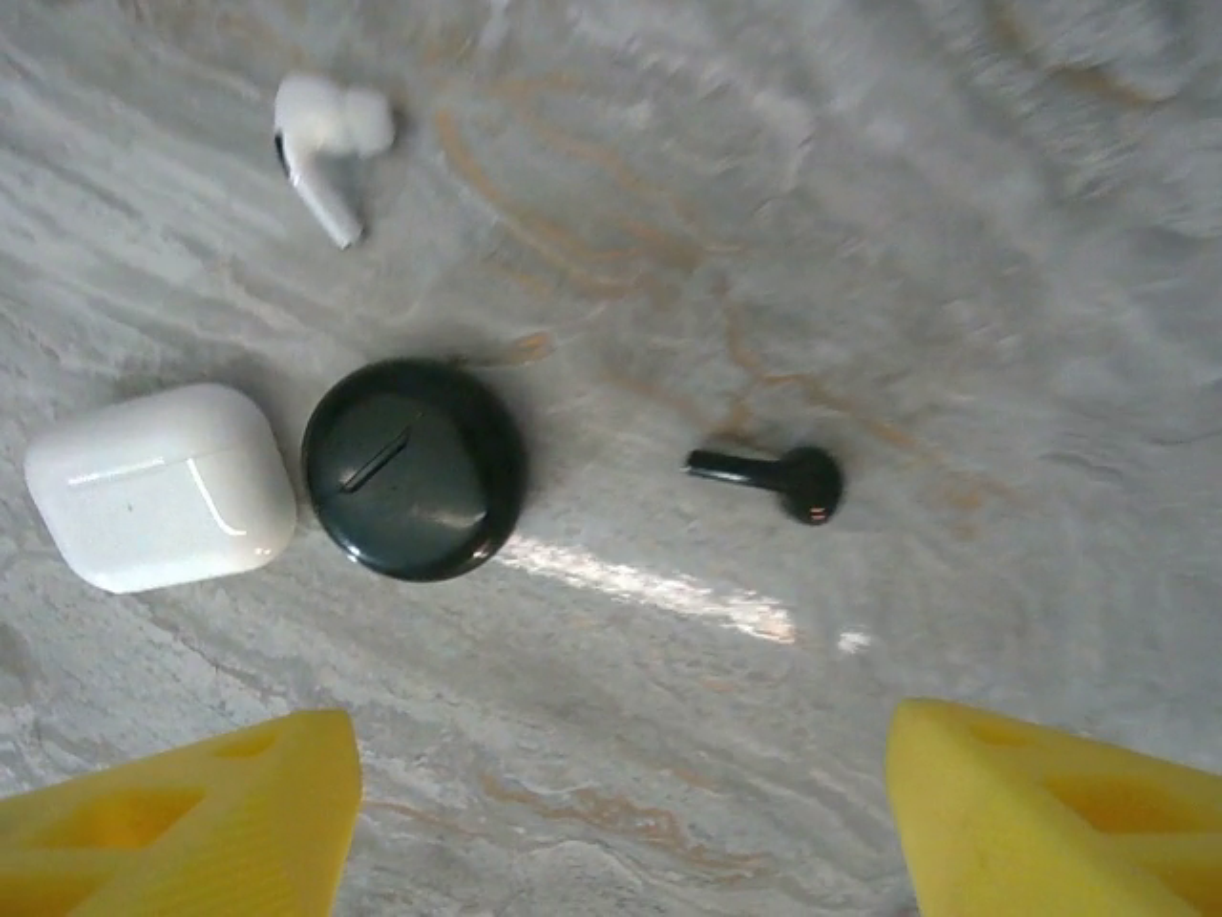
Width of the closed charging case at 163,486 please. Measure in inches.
2 in
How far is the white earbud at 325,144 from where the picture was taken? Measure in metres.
0.15 m
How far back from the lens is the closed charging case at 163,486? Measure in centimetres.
16 cm
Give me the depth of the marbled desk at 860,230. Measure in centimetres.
15 cm
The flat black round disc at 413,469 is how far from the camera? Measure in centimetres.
15 cm
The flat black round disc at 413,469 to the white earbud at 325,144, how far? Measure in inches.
3 in
